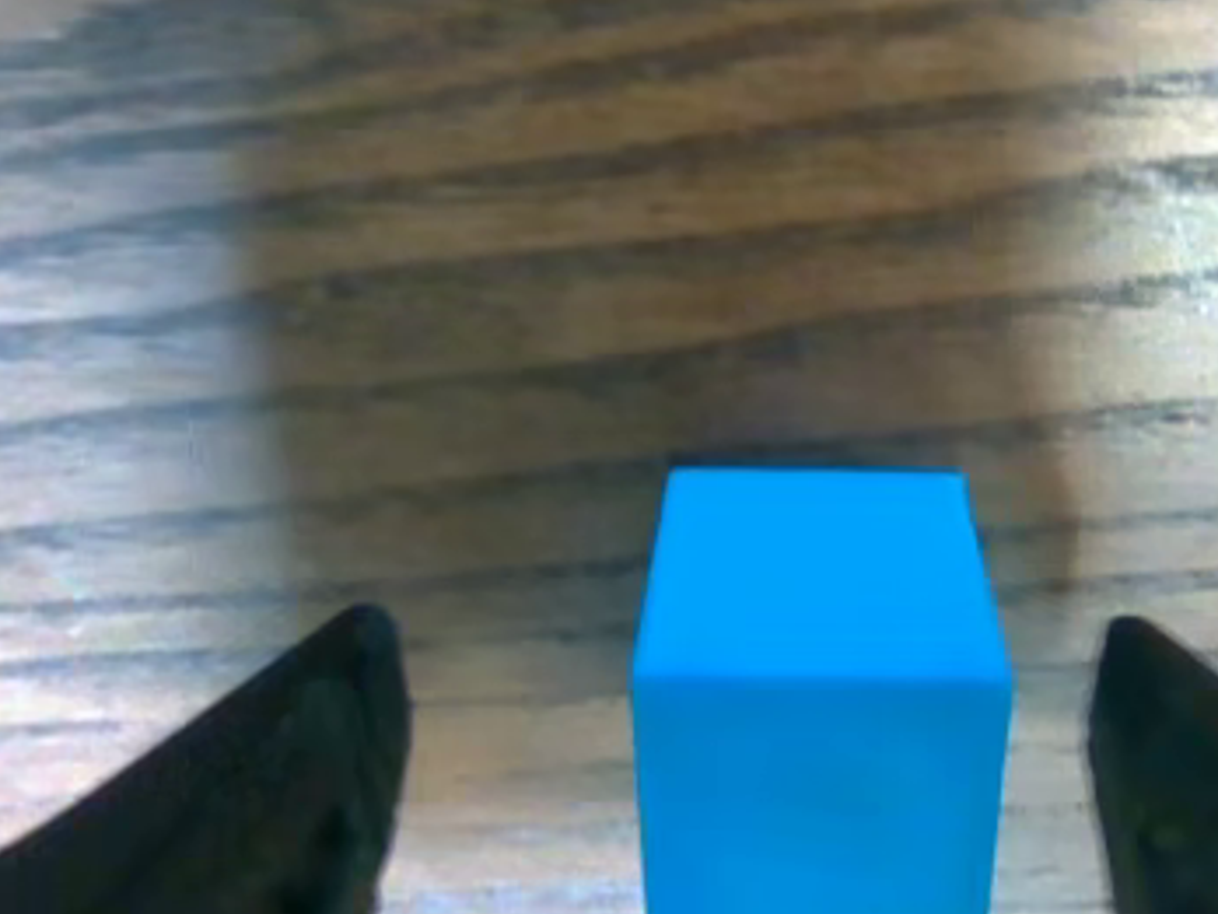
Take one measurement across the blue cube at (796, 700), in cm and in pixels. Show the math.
True span ≈ 2.5 cm
Edge pixels: (630, 697), (1008, 706)
Span in the image = sqrt((1008 - 630)^2 + (706 - 697)^2) = 378 px
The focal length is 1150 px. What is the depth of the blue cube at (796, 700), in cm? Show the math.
Distance from the camera = focal length * true span / span in the image = 1150 * 2.5 / 378 = 7.6 cm
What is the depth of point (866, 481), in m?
0.095
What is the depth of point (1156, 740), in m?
0.085
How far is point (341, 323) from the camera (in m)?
0.093
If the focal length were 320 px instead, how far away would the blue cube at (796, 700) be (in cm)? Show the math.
Distance from the camera = focal length * true span / span in the image = 320 * 2.5 / 378 = 2.1 cm
